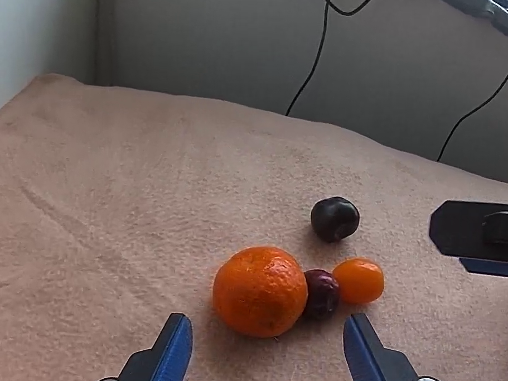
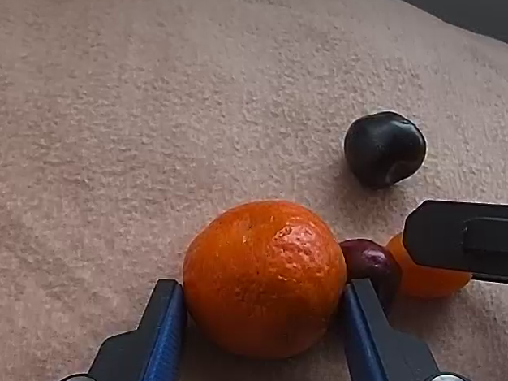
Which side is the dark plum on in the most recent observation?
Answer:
Right
